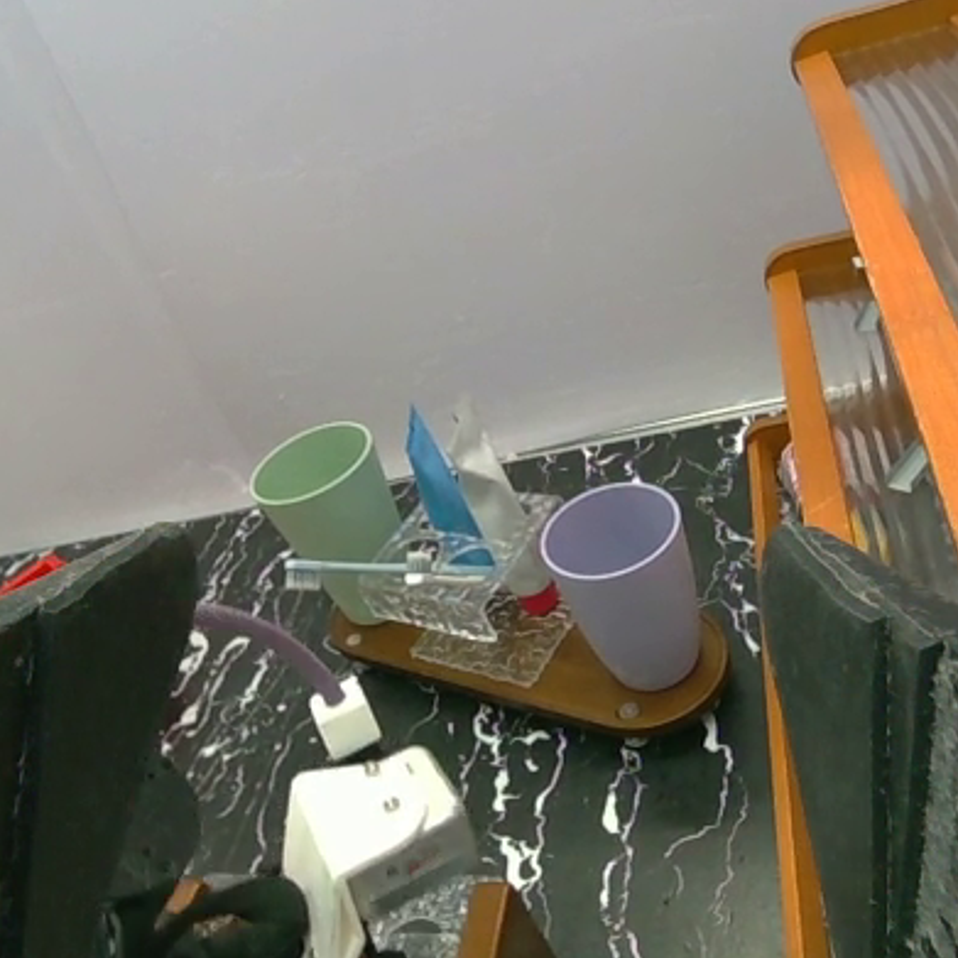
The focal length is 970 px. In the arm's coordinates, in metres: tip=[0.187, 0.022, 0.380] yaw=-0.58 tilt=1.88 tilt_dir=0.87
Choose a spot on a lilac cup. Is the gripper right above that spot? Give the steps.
Lilac cup: at (616, 535)
Spot straight below the gripper: (634, 881)
Error right in the picture ≈ -0.016 m
Error up in the picture ≈ 0.323 m
Picture right, in the arm's axes = (cos(yaw), sin(yaw)) = (cos(-0.58), sin(-0.58)) = (0.836, -0.548)
Picture up, in the arm's axes = (-sin(yaw), cos(yaw)) = (0.548, 0.836)
Move = error right * picture right + error up * picture up = -0.016 * (0.836, -0.548) + 0.323 * (0.548, 0.836) = (0.164, 0.279) m
New position = tip + move = (0.187, 0.022) + (0.164, 0.279) = (0.351, 0.301) m
Distance to move = sqrt(0.164^2 + 0.279^2) = 0.324 m
Lined up (within 0.02 m)? 0.324 >= 0.02, so no
